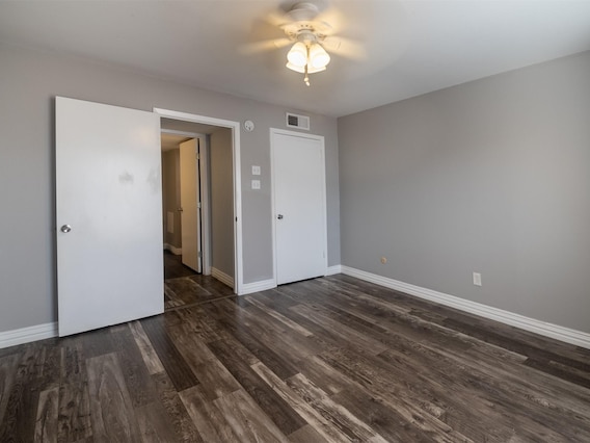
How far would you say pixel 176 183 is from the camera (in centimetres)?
635

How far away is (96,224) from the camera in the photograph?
275 centimetres

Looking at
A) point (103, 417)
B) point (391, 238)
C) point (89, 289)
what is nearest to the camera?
point (103, 417)

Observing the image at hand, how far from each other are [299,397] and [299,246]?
8.33 ft

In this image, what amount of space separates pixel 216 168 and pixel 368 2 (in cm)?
309

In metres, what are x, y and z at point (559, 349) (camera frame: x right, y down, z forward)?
(2.10, 1.02, 2.30)

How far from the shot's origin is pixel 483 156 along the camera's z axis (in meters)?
2.92

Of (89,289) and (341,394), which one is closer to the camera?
(341,394)

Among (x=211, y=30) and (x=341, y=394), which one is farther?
(x=211, y=30)

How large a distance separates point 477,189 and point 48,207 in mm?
3959

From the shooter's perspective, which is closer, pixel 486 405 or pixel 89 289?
pixel 486 405

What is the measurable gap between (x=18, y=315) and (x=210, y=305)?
158 centimetres

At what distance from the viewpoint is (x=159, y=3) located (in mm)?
1910

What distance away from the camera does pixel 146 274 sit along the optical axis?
3.03m

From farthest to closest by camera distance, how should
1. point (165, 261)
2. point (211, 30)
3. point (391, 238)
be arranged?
point (165, 261) → point (391, 238) → point (211, 30)

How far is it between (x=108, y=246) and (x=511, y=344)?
357 cm

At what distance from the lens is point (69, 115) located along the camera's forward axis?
2.61 meters

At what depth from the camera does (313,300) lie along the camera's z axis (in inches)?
139

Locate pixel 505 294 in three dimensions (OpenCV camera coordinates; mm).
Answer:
(2023, 703, 2814)

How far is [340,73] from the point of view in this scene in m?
2.89

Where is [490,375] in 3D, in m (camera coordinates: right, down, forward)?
(1.33, 1.04, 1.99)

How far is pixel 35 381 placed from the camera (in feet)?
6.75

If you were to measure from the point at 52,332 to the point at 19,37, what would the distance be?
237 cm
